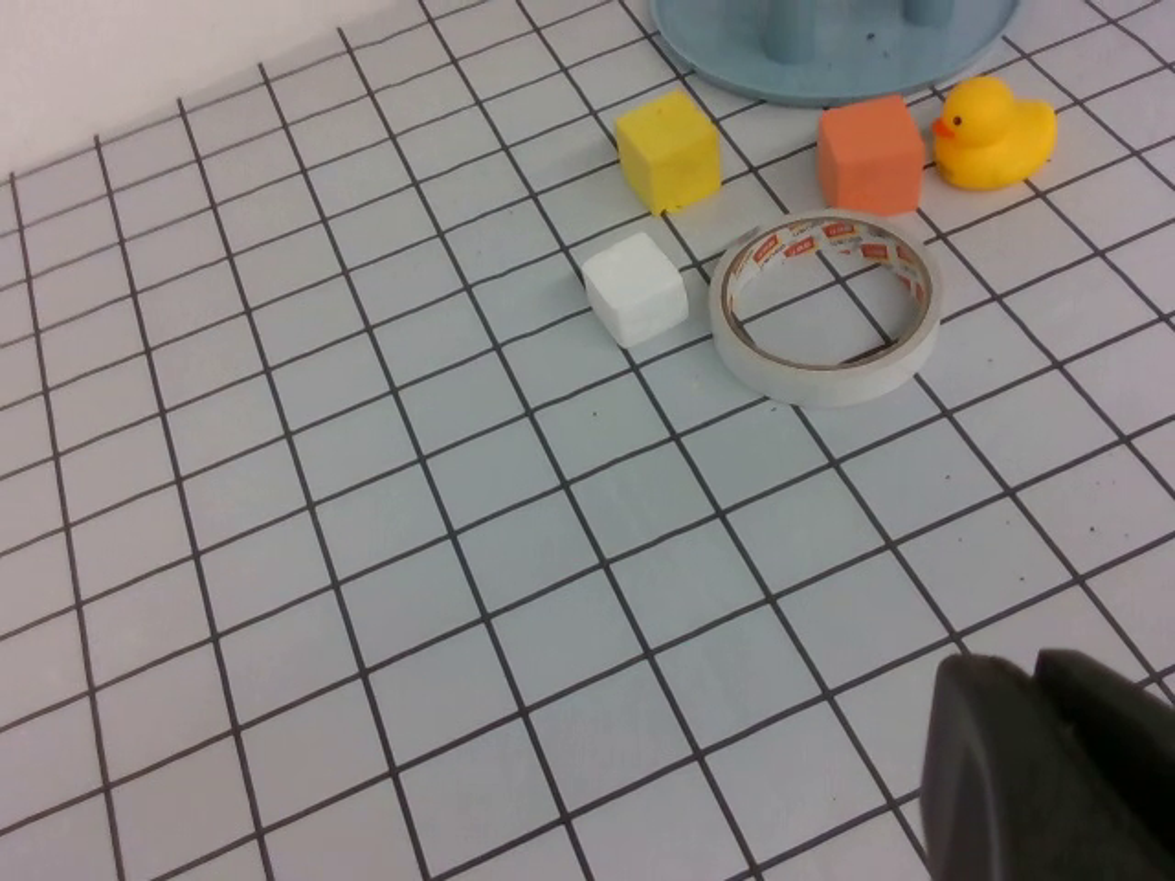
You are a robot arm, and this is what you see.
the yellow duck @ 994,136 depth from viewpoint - 47.9 cm
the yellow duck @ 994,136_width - 4.9 cm
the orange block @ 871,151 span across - 4.6 cm
